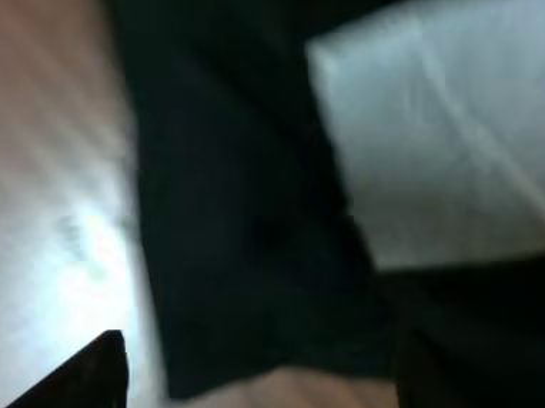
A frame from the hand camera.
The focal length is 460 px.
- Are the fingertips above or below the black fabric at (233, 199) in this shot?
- below
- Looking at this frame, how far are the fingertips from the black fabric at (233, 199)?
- 2.8 inches
